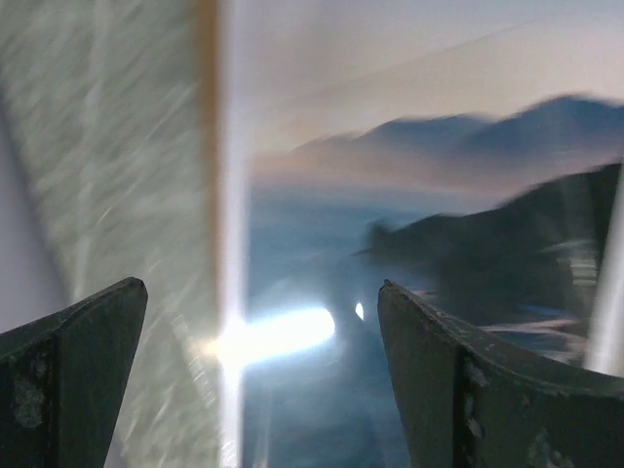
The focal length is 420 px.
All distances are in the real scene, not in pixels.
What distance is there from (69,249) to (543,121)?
0.353 meters

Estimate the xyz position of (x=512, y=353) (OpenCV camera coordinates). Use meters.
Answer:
(0.040, 0.024, 0.088)

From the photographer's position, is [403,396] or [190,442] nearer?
[403,396]

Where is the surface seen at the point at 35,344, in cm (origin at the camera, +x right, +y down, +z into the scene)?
(-5.7, 2.3, 8.1)

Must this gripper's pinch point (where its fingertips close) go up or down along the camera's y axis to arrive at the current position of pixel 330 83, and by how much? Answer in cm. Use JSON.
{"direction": "up", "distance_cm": 12.1}

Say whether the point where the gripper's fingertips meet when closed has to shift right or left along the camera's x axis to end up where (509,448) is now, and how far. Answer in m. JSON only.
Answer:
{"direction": "right", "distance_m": 0.050}

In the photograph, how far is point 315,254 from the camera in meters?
0.313

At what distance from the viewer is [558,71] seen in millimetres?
291

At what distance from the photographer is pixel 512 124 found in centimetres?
29.7

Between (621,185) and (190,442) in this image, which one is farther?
(190,442)

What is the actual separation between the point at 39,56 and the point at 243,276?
21.2cm

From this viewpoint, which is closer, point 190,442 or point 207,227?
point 207,227

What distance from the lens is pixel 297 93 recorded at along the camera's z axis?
289 mm

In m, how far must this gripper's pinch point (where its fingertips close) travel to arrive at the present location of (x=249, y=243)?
0.165

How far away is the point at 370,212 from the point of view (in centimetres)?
30.7

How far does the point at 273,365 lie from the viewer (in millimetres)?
332

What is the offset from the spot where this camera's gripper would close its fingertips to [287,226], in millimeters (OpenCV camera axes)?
(0, -24, 160)

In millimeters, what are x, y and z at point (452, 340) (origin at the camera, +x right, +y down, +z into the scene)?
(30, 23, 92)

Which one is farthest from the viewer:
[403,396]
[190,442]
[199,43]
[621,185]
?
[190,442]

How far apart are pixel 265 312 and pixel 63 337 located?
0.238 m

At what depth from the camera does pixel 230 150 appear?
296 mm

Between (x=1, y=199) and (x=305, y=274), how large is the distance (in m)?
0.228

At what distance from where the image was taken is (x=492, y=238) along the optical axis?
31.3 centimetres

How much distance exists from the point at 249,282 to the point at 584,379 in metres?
0.264

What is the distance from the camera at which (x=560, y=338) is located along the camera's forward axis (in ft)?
1.087

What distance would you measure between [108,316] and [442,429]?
3.51 inches

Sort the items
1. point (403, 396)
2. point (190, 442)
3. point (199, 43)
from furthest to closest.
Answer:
1. point (190, 442)
2. point (199, 43)
3. point (403, 396)
